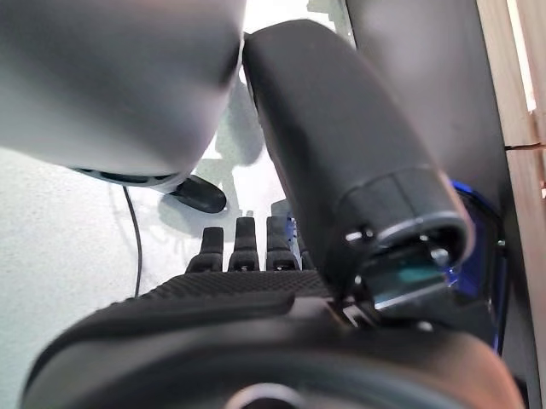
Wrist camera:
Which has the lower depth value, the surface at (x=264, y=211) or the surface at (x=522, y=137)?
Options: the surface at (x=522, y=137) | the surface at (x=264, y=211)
the surface at (x=522, y=137)
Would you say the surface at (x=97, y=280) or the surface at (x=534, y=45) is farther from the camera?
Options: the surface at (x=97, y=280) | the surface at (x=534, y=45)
the surface at (x=97, y=280)
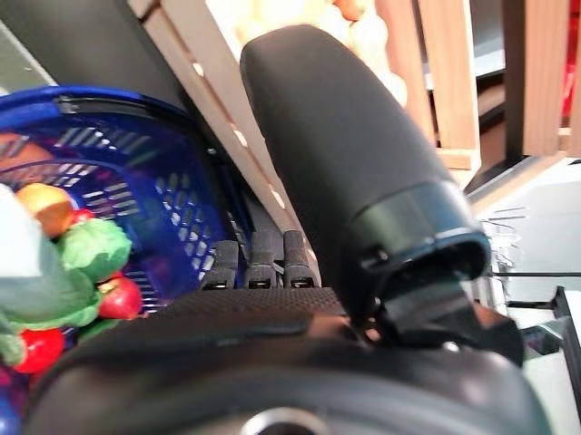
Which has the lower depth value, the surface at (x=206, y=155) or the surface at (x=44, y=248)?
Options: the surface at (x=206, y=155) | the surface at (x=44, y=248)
the surface at (x=44, y=248)
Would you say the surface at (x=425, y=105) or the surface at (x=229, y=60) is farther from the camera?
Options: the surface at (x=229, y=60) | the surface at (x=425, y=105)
the surface at (x=425, y=105)
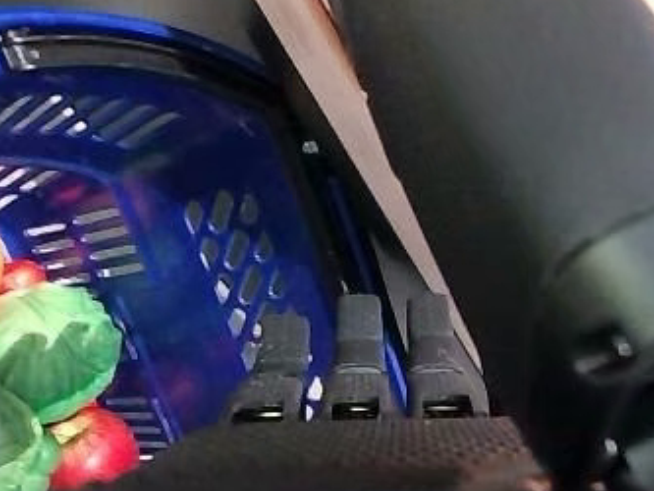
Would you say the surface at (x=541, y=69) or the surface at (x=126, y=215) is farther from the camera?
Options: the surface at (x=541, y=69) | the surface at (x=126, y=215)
the surface at (x=126, y=215)
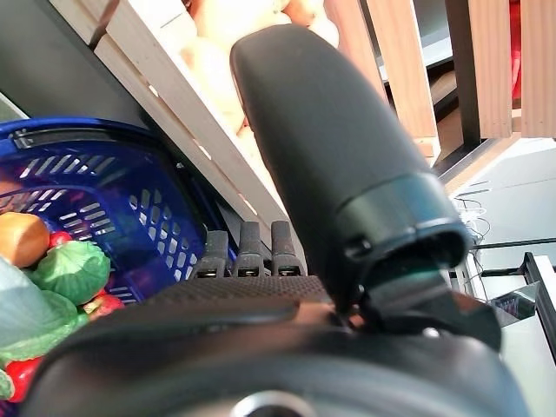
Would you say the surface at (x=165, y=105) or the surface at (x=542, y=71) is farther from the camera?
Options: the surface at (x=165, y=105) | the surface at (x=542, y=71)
the surface at (x=542, y=71)
